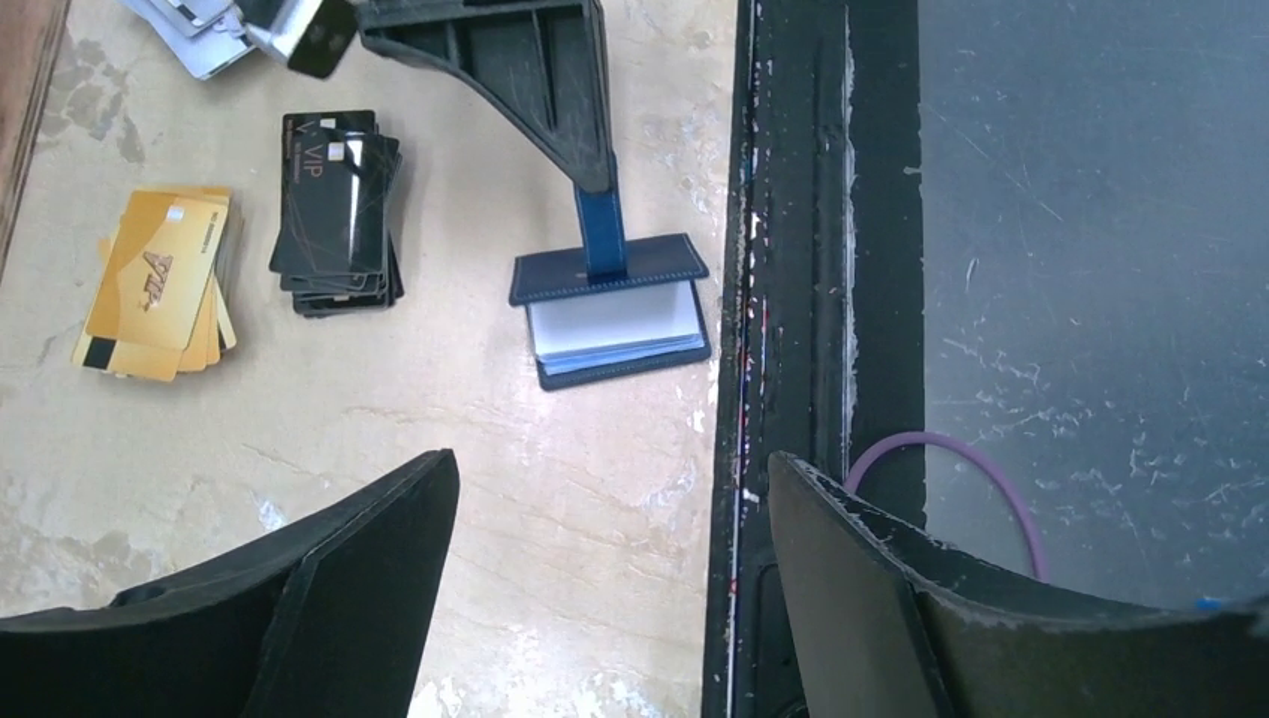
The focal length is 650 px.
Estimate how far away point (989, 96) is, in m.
0.43
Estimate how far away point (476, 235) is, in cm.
39.7
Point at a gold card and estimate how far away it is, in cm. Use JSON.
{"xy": [156, 275], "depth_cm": 35.2}
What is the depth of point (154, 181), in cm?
38.8
